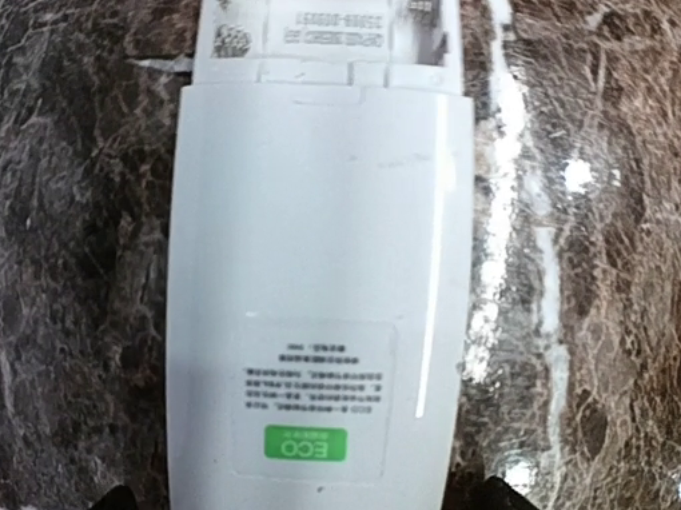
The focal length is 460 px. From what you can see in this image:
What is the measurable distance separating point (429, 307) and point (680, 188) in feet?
0.266

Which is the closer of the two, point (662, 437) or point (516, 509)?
point (516, 509)

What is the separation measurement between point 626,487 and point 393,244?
9.7 cm

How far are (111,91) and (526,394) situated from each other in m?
0.119

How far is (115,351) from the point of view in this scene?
0.094 meters

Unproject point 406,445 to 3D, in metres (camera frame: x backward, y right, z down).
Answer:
(-0.078, 0.012, 0.034)

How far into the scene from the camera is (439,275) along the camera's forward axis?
0.078 m

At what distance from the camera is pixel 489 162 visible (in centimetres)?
9.6

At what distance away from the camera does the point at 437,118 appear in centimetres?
7.8

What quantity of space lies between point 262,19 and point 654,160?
0.327 ft

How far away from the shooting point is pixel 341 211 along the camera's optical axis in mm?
78

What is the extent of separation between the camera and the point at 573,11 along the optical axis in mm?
96

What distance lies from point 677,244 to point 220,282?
0.362 ft

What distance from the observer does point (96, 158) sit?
0.093 metres

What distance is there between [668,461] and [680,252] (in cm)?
5.8

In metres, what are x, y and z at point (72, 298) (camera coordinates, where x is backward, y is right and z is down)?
(-0.093, -0.062, 0.010)

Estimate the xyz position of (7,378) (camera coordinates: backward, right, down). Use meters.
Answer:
(-0.093, -0.085, 0.032)

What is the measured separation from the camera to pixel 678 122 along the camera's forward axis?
97 mm

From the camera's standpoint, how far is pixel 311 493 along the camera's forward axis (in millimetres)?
77
